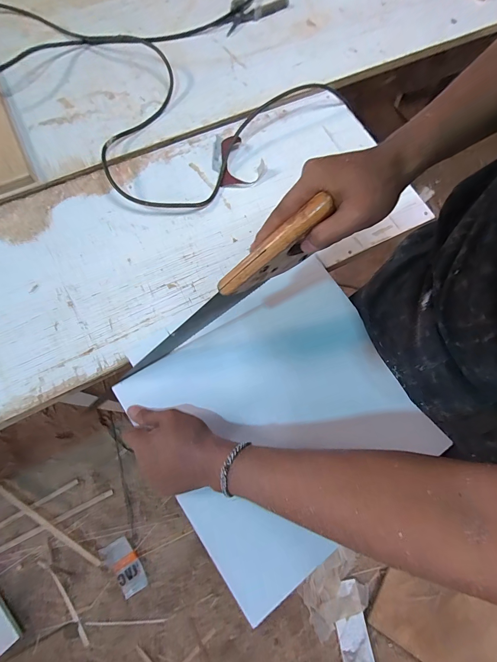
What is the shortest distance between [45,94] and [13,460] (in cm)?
119.6

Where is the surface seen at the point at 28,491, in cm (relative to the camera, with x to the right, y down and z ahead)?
(-81.6, 59.4, 115.9)

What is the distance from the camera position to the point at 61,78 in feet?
2.140

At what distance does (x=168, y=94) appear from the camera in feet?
2.058

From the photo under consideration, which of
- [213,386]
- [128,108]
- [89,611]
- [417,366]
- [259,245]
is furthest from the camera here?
[89,611]

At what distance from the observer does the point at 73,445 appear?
122.4 centimetres

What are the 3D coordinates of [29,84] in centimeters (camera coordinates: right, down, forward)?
(-44.4, -49.9, 63.3)

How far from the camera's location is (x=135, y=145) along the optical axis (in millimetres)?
595

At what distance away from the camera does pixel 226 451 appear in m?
0.334

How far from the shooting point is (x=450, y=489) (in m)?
0.207

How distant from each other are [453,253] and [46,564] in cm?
152.8

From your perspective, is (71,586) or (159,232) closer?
(159,232)

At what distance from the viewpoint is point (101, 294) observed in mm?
500

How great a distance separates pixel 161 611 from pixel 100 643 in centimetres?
20.7

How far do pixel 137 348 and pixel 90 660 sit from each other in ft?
4.023

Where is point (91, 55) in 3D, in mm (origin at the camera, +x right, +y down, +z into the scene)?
(-342, -600, 682)

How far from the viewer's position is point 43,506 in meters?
1.154

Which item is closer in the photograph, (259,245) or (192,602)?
(259,245)

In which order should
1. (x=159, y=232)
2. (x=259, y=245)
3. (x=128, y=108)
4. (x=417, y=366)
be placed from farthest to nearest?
(x=128, y=108)
(x=159, y=232)
(x=417, y=366)
(x=259, y=245)

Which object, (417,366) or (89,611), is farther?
(89,611)

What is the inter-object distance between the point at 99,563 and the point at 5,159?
1263 millimetres

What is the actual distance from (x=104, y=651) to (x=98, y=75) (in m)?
1.638

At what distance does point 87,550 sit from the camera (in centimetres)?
112.6
